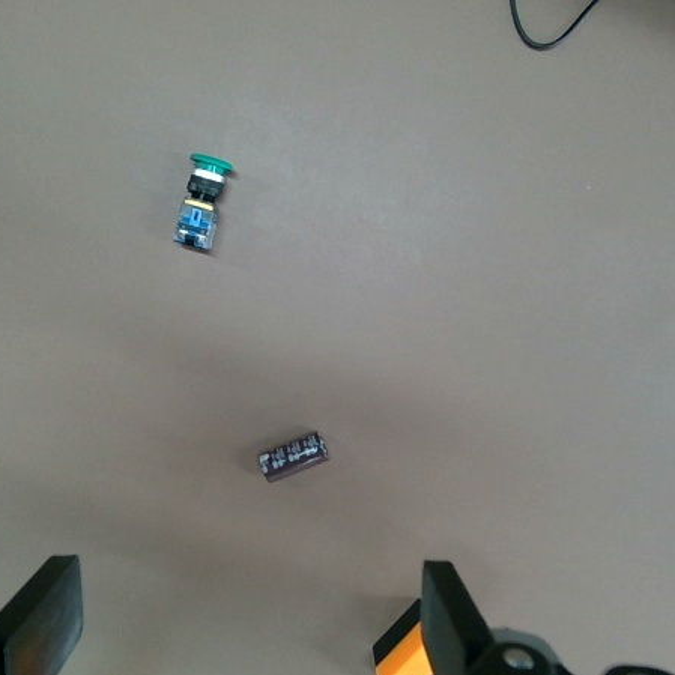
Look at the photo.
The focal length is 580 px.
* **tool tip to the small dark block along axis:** 382 mm.
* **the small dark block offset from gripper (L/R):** Right: 26 mm.
